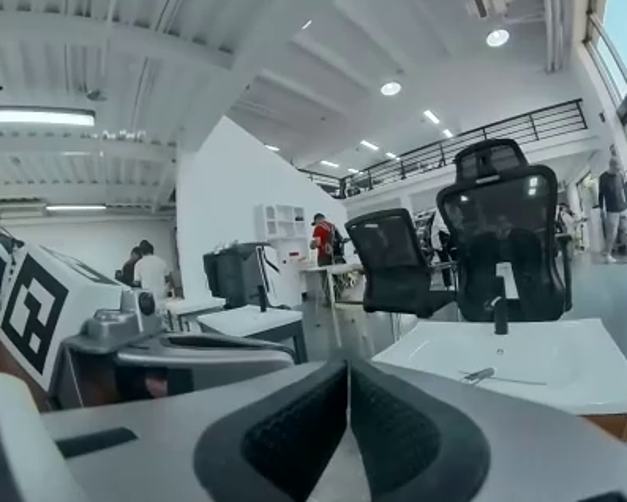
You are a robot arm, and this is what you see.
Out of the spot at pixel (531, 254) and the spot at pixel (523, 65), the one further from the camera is the spot at pixel (523, 65).
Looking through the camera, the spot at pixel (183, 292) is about 9.0 ft away.
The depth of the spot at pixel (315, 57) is 15.2 ft.
